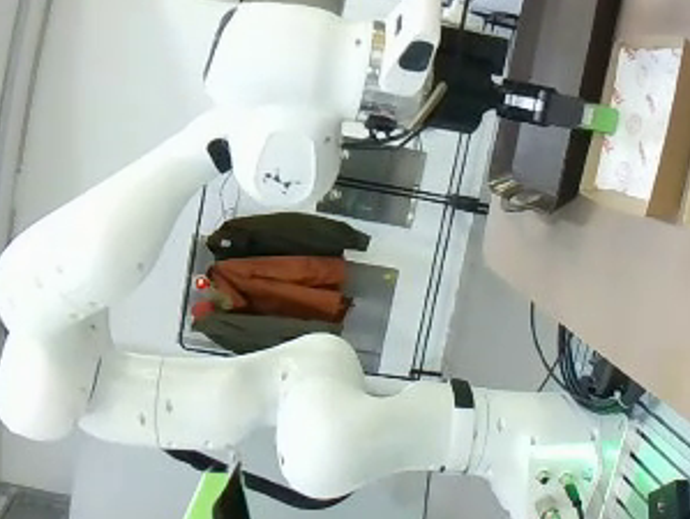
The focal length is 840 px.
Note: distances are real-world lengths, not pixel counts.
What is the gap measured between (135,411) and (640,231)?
550 mm

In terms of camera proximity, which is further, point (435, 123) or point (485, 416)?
point (485, 416)

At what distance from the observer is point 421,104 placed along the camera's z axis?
0.66m

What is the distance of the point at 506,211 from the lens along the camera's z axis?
3.472ft

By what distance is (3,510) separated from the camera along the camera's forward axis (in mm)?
4227

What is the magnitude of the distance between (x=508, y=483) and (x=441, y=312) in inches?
138.89

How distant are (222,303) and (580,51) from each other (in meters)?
3.36

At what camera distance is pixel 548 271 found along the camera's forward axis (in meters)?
0.88

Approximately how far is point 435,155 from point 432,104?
12.439 ft

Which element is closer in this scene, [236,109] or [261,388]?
[236,109]

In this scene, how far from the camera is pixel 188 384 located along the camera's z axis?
35.55 inches

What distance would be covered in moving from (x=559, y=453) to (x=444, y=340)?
11.667 feet

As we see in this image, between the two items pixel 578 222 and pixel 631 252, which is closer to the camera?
pixel 631 252

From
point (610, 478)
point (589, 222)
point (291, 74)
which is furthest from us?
point (610, 478)

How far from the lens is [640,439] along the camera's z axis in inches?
34.90

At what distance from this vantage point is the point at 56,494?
443.9cm

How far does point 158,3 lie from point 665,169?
4.07m

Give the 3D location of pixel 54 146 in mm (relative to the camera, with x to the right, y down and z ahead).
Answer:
(-1569, -595, 4287)

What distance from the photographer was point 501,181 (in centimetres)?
105.8

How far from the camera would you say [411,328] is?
4.48 metres

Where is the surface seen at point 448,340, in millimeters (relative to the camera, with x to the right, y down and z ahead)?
(558, 439, 4494)

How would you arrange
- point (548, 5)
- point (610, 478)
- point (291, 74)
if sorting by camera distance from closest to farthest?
point (291, 74)
point (610, 478)
point (548, 5)

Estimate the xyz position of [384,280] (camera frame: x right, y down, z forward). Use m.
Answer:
(0.206, 0.111, 4.448)
